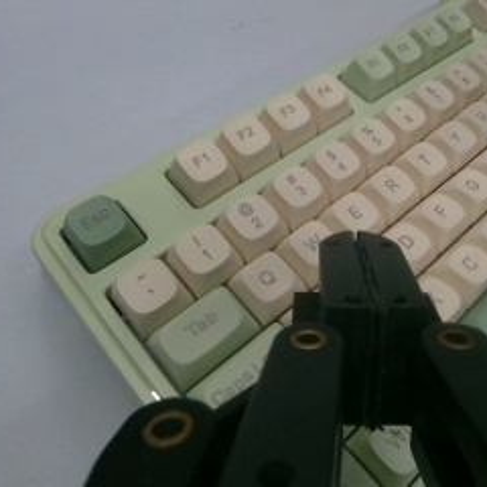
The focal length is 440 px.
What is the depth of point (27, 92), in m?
0.21
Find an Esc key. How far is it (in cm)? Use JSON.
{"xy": [102, 230], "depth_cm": 12.9}
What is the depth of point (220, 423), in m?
0.06
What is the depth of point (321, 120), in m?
0.17
